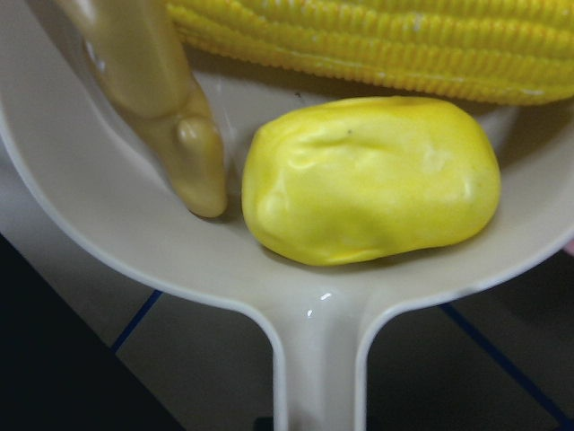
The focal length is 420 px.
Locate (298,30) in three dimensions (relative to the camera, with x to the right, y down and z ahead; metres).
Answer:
(0.004, -0.063, 0.141)

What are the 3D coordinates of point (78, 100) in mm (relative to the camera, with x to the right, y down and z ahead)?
(-84, -47, 167)

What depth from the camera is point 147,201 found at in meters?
0.169

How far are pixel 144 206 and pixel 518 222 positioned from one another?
0.139 m

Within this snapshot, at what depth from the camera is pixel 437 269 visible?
0.144 metres

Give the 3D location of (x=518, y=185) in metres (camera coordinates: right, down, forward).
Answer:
(0.085, -0.012, 0.154)

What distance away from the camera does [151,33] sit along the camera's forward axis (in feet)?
0.405

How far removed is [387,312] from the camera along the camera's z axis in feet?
0.437

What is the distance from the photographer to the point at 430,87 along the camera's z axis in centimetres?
15.3

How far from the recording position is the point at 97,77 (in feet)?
0.485

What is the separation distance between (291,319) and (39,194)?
9.2 cm

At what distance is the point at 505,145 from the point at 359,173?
2.79 inches

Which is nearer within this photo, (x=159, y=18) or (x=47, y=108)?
(x=159, y=18)

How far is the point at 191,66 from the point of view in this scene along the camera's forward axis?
18.1cm

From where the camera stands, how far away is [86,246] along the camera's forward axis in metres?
0.135

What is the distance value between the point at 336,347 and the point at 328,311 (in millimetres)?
13

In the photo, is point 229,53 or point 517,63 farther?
point 229,53

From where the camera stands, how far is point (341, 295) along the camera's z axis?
0.148 m

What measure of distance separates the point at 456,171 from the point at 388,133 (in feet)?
0.088

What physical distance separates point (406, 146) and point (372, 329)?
0.203 feet
